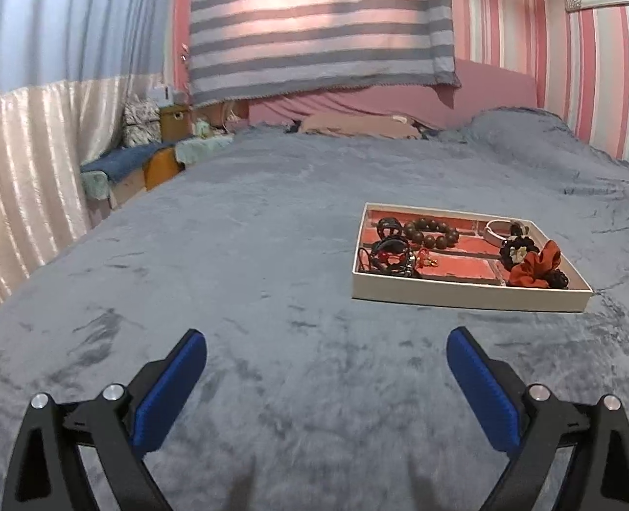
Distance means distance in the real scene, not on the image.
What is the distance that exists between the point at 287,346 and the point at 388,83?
181.0cm

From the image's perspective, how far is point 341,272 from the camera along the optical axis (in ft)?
1.28

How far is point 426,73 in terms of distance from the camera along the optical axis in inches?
59.67

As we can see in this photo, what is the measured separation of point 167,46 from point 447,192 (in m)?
2.26

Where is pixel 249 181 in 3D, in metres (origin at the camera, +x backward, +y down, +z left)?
(-0.753, -0.191, 0.168)

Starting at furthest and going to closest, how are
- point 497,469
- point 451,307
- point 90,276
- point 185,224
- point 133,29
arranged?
1. point 133,29
2. point 185,224
3. point 90,276
4. point 451,307
5. point 497,469

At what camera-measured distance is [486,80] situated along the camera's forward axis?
1.50 meters

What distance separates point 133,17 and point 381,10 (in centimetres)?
161.0

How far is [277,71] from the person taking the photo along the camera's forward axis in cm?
160.6

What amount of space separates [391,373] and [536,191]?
33.08 inches

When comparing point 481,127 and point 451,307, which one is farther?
point 481,127

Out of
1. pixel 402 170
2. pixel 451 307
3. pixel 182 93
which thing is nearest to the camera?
pixel 451 307

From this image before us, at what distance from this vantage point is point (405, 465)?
0.17 metres

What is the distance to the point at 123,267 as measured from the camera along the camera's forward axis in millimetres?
393

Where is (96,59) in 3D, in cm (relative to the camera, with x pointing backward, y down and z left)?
(-113.6, -112.8, 131.2)

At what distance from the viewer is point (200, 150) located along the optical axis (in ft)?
5.60

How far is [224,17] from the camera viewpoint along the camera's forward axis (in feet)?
4.70

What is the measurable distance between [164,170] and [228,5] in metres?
1.17

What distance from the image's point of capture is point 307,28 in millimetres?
1463

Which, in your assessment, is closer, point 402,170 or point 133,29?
point 402,170

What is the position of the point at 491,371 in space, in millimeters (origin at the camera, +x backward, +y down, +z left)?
(-79, 38, -56)

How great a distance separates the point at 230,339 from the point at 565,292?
1.292ft
